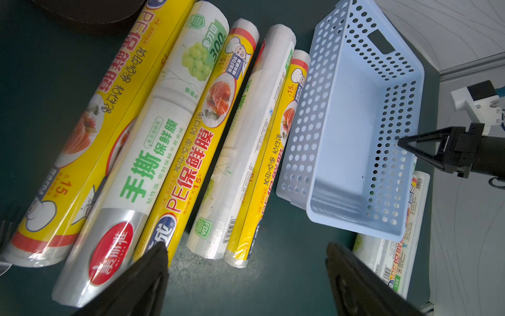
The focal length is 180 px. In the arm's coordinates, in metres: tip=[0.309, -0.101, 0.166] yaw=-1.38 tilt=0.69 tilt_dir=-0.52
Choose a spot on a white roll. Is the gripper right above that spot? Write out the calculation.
White roll: at (216, 216)
Spot straight below the gripper: (198, 203)
Error right in the image ≈ 0.018 m
Error up in the image ≈ -0.014 m
Image right, in the arm's axes = (cos(yaw), sin(yaw)) = (cos(-1.38), sin(-1.38)) = (0.190, -0.982)
Image up, in the arm's axes = (-sin(yaw), cos(yaw)) = (0.982, 0.190)
Move = error right * image right + error up * image up = 0.018 * (0.190, -0.982) + (-0.014) * (0.982, 0.190) = (-0.010, -0.020) m
Goal = tip + move = (0.309, -0.101) + (-0.010, -0.020) = (0.299, -0.121) m
Distance to move = sqrt((-0.010)^2 + (-0.020)^2) = 0.022 m
Lined up (within 0.02 m)? 0.022 >= 0.02, so no
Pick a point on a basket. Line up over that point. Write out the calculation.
Basket: at (348, 169)
Spot straight below the gripper: (198, 203)
Error right in the image ≈ 0.319 m
Error up in the image ≈ 0.027 m
Image right, in the arm's axes = (cos(yaw), sin(yaw)) = (cos(-1.38), sin(-1.38)) = (0.190, -0.982)
Image up, in the arm's axes = (-sin(yaw), cos(yaw)) = (0.982, 0.190)
Move = error right * image right + error up * image up = 0.319 * (0.190, -0.982) + 0.027 * (0.982, 0.190) = (0.087, -0.308) m
Goal = tip + move = (0.309, -0.101) + (0.087, -0.308) = (0.396, -0.409) m
Distance to move = sqrt(0.087^2 + (-0.308)^2) = 0.320 m
Lined up already (within 0.02 m)? 0.320 >= 0.02, so no
